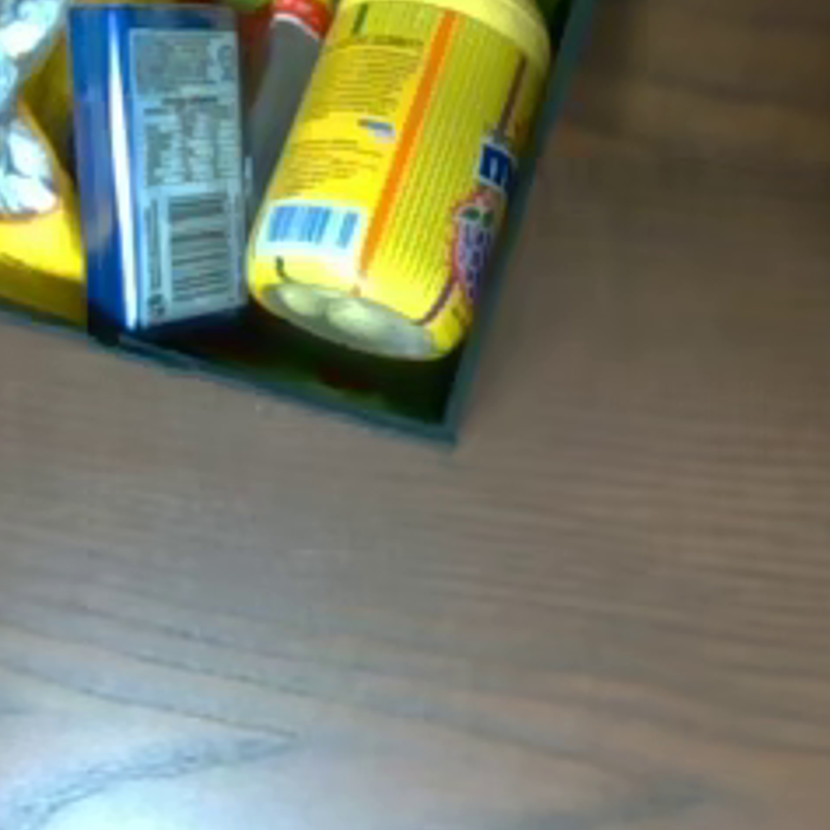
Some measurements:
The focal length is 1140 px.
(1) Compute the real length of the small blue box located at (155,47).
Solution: 0.074 m
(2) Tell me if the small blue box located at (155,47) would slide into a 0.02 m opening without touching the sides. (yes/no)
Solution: No
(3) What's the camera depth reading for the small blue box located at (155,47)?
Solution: 0.262 m
